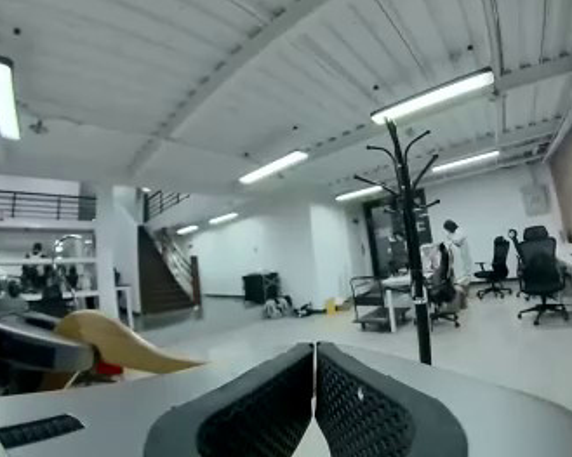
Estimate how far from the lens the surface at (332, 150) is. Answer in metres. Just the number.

3.679

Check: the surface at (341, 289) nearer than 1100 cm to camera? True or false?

true

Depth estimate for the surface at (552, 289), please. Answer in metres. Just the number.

2.123

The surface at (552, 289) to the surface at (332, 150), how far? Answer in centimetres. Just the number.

340.8

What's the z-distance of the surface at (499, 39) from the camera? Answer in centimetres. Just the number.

157.1

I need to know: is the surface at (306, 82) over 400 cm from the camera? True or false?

false

